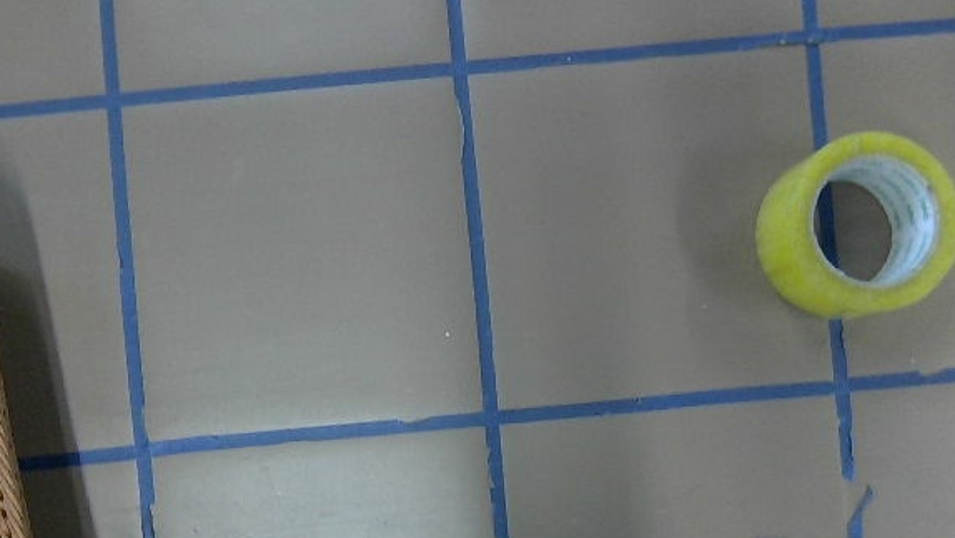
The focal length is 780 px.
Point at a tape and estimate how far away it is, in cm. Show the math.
Location: (902, 175)
Endpoints: (831, 144), (886, 310)
Span in pixels = sqrt((886 - 831)^2 + (310 - 144)^2) = 175 px
Physical span: about 10.9 cm
Distance = focal length * physical span / span in pixels = 780 * 10.9 / 175 = 48.6 cm
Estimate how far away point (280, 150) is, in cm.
53.4
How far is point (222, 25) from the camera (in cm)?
53.4
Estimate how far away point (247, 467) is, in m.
0.53
